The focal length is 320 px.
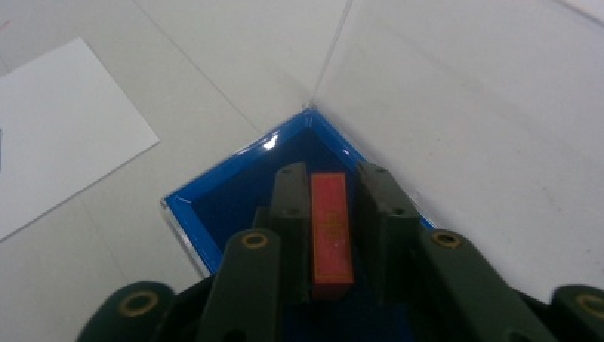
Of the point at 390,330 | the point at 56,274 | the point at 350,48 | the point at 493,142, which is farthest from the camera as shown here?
the point at 350,48

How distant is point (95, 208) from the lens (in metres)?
0.156

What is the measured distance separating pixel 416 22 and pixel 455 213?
0.449 feet

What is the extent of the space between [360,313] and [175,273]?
3.18 inches

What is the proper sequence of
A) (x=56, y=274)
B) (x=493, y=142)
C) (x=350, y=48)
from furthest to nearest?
1. (x=350, y=48)
2. (x=493, y=142)
3. (x=56, y=274)

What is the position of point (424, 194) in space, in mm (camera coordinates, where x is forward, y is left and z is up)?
(157, -60, -12)

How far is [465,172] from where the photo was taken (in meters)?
0.162

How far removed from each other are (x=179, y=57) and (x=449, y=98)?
6.54 inches

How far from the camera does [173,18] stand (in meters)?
0.222

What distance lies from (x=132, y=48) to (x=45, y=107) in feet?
0.205

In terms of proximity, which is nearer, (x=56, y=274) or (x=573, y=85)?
(x=56, y=274)

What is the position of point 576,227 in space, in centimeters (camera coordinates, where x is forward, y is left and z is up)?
(14.8, -12.7, -2.6)

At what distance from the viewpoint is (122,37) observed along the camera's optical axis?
21.3cm

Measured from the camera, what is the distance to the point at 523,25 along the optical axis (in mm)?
214

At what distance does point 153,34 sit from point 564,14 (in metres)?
0.282

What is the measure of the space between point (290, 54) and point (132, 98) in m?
0.099

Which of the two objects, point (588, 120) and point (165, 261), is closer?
point (165, 261)

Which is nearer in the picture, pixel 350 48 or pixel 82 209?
pixel 82 209

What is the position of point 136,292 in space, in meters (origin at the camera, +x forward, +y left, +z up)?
(0.059, 0.030, -0.022)

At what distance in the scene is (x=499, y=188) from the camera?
158 millimetres

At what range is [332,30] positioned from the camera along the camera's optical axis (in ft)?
0.702

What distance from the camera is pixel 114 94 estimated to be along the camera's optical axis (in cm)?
18.9

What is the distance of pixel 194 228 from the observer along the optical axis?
134 millimetres
